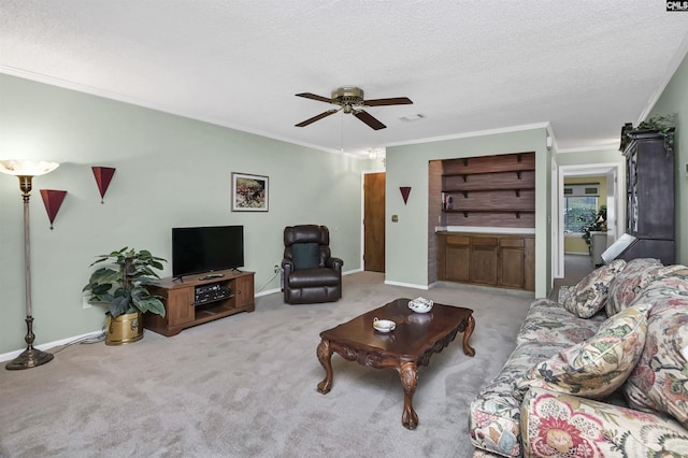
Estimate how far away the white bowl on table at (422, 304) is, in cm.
296.9
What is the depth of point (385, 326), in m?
2.506
